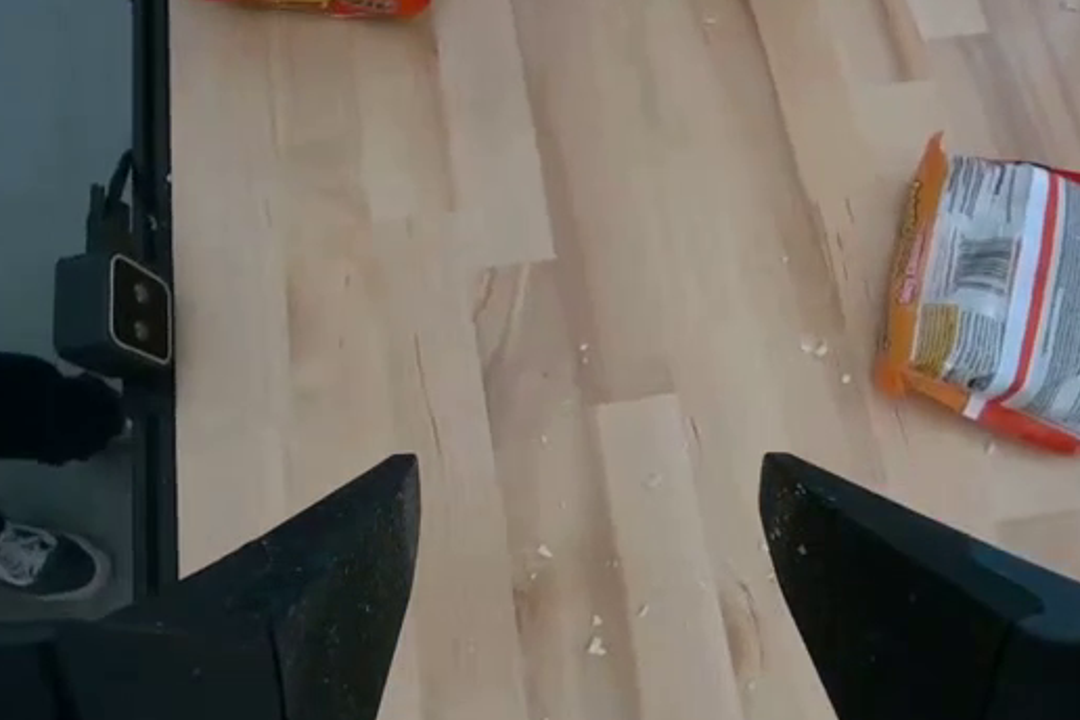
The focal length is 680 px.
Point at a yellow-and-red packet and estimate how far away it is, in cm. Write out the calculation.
Pixel: (1026, 235)
Endpoints: (995, 429), (1053, 170)
Size in pixels = sqrt((1053 - 995)**2 + (429 - 170)**2) = 265 px
Physical size ~ 13.0 cm
Depth = focal length * physical size / size in pixels = 680 * 13.0 / 265 = 33.4 cm
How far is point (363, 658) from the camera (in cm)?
7.9
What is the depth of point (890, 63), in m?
0.390
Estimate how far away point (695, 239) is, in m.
0.358
